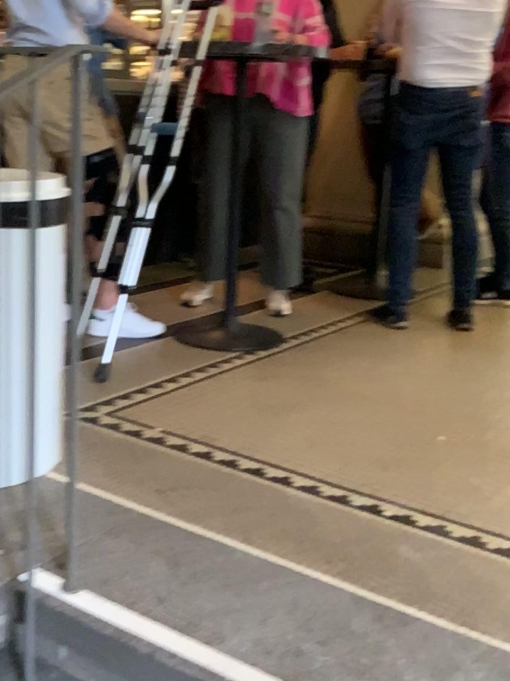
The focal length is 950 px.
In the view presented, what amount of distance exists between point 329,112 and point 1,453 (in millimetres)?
3233

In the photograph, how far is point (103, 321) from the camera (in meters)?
3.39

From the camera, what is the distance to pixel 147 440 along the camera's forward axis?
2592 millimetres

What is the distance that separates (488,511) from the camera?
2.29 meters

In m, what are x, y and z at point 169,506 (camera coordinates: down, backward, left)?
(0.38, -2.20, 0.20)

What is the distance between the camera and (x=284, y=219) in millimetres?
4138

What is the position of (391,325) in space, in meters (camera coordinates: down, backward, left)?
(-0.07, -4.01, -0.57)

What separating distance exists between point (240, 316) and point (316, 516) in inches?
74.0

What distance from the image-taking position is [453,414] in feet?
9.70

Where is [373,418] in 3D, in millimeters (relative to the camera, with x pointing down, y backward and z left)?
(230, -2877, -350)

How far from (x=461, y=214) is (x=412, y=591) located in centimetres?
258

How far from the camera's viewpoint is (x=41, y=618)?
5.79ft

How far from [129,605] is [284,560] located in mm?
357

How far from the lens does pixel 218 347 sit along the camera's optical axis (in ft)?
11.6

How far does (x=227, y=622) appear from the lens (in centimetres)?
174

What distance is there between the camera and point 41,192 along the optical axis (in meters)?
2.15
